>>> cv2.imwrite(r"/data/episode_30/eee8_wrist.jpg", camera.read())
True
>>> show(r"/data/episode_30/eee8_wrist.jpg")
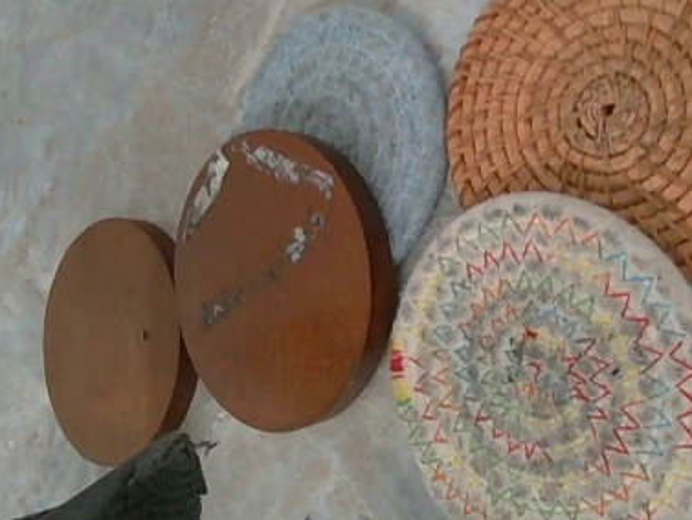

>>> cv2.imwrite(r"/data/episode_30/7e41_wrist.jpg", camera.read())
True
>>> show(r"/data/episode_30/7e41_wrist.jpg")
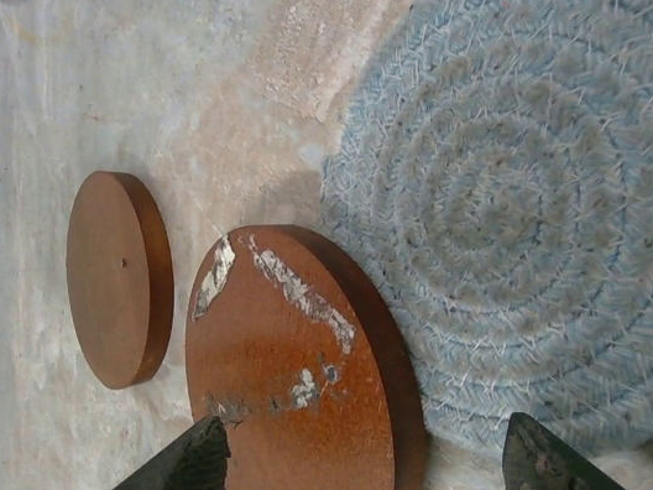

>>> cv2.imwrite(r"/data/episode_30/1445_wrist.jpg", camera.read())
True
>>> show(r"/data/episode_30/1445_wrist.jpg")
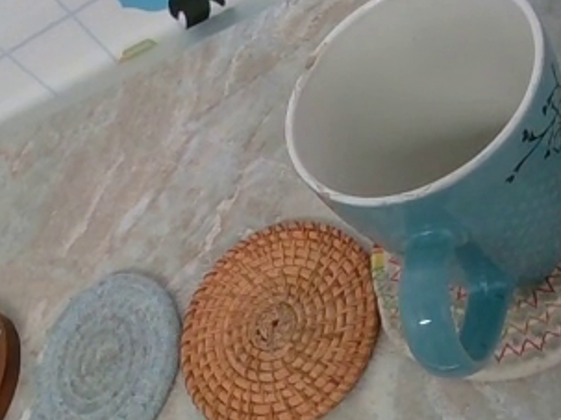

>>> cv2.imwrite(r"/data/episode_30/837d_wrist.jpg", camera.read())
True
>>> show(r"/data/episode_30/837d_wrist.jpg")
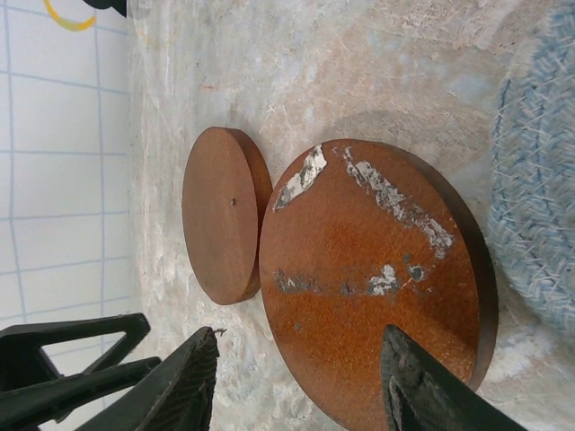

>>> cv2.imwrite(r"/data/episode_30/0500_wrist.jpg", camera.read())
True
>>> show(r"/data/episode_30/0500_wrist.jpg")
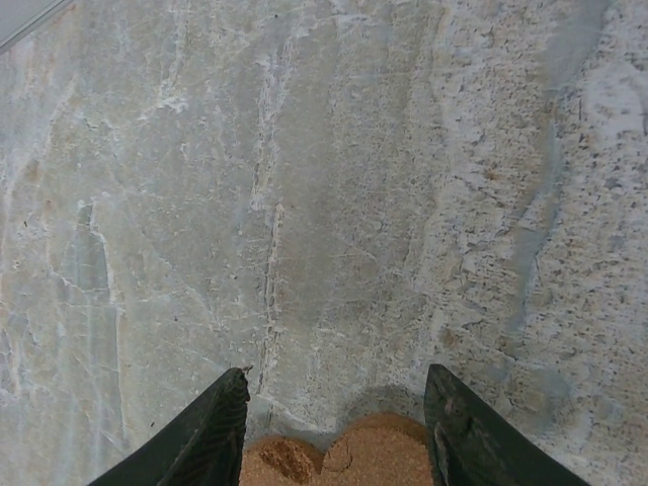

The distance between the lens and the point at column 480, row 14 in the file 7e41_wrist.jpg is 10 cm.
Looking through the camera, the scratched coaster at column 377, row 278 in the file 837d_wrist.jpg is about 12 cm away.
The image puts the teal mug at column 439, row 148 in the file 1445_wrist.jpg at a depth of 28 cm.
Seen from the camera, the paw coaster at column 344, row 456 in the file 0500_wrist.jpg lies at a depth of 10 cm.
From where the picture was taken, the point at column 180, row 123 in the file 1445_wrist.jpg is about 46 cm away.
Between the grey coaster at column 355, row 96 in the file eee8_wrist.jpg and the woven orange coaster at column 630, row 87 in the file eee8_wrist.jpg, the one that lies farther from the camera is the grey coaster.
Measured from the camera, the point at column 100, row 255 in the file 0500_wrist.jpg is 14 cm away.
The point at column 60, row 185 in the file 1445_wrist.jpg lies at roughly 50 cm from the camera.
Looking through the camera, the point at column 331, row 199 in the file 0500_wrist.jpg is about 10 cm away.
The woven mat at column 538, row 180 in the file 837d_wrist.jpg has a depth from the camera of 8 cm.
